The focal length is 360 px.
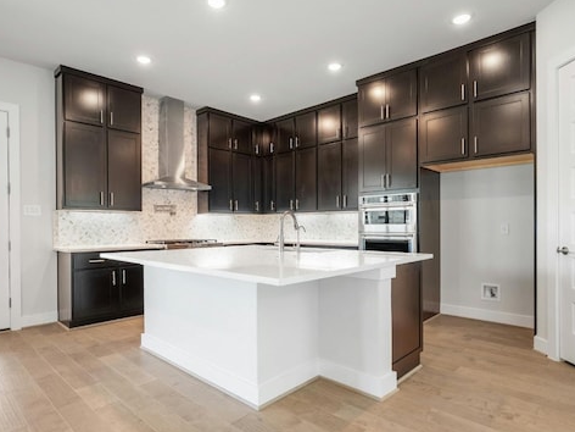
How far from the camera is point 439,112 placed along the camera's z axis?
3.97 metres

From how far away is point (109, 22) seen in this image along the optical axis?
320cm

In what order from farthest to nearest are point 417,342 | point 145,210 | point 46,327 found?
point 145,210, point 46,327, point 417,342

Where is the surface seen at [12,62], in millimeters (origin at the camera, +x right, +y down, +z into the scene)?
(-3044, -1690, 3936)

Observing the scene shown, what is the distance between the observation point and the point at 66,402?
2.21 m

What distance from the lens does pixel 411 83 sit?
4194 millimetres

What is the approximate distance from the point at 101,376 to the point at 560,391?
3.22m

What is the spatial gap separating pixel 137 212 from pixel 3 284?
1.73m

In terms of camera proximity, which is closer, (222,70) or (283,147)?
(222,70)

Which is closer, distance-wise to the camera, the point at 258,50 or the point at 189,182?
the point at 258,50

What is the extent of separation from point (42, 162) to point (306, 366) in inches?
148

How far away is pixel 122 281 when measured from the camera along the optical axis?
4.25 metres

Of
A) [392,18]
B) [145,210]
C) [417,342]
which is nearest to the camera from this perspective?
[417,342]

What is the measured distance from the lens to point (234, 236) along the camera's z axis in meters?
6.34

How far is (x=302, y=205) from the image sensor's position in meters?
5.78

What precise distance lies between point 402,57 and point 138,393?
4.07 meters

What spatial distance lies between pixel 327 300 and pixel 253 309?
0.63 metres

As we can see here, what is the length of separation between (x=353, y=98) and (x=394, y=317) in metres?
3.61

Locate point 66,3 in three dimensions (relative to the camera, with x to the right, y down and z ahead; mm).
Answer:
(-1793, -1719, 2907)

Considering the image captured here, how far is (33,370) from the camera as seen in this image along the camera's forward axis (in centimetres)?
271

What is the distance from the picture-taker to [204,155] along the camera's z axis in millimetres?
5621

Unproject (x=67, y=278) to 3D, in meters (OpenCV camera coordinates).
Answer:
(-2.45, 0.70, 3.91)

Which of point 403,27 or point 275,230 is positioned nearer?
point 403,27
